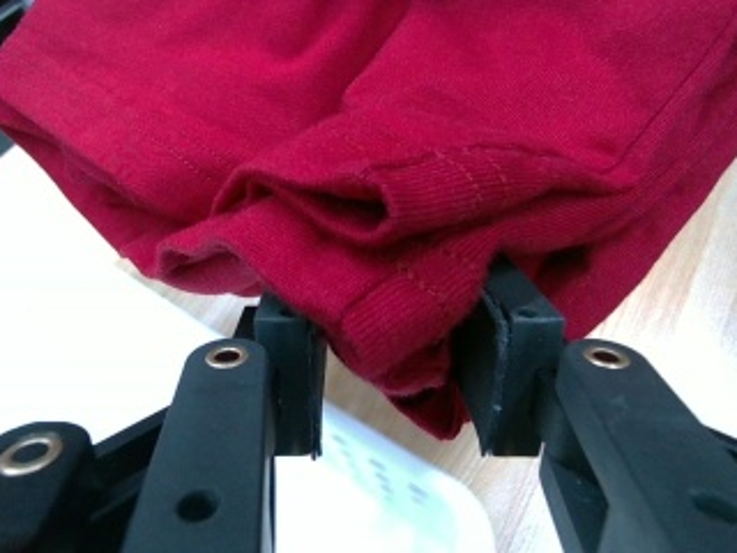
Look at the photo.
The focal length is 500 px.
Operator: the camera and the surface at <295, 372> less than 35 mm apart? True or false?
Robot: False
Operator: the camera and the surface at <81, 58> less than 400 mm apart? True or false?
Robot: True
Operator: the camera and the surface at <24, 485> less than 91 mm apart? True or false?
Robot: True
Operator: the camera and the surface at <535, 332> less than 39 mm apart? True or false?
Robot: False
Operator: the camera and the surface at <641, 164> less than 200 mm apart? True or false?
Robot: True
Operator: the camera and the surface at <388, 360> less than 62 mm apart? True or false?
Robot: False
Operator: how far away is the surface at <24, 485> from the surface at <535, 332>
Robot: 68 mm
